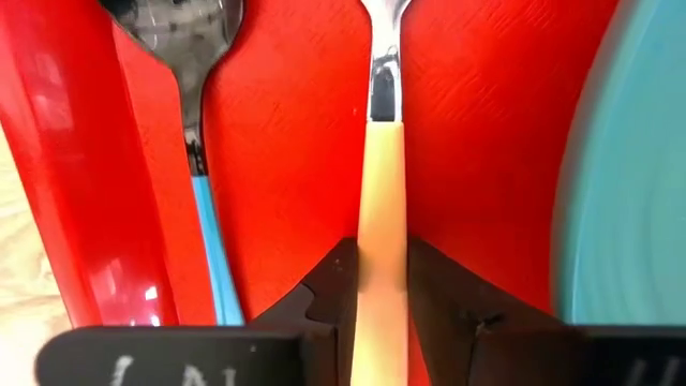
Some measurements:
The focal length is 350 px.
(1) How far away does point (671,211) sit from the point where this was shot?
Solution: approximately 9.7 cm
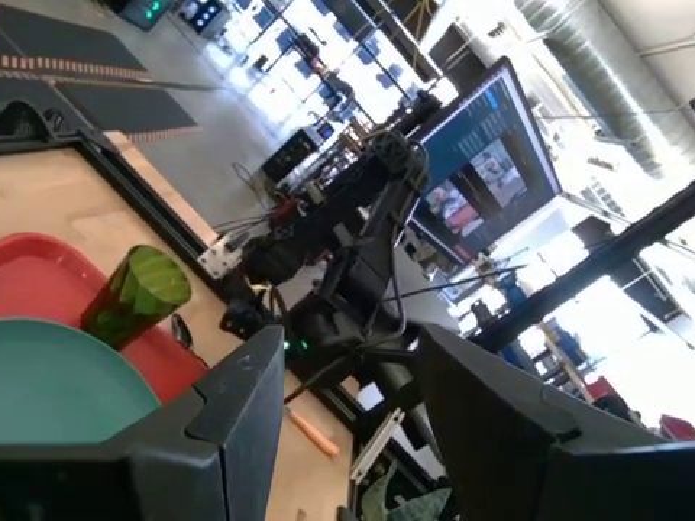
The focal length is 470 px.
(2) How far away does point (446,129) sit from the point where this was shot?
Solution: approximately 110.5 cm
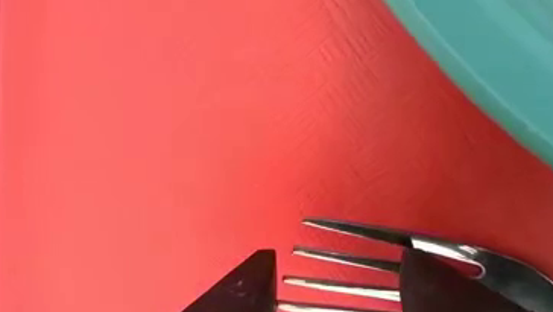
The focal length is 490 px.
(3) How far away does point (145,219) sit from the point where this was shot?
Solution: approximately 12.4 cm
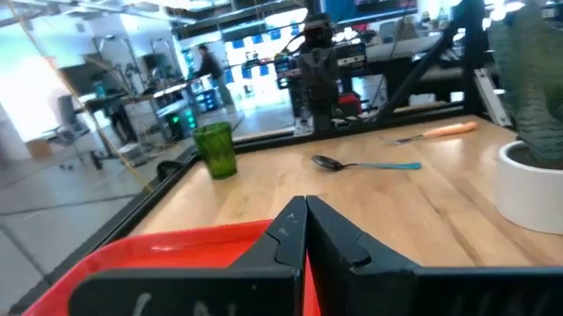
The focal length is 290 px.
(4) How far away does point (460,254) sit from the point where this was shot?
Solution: approximately 29.2 cm
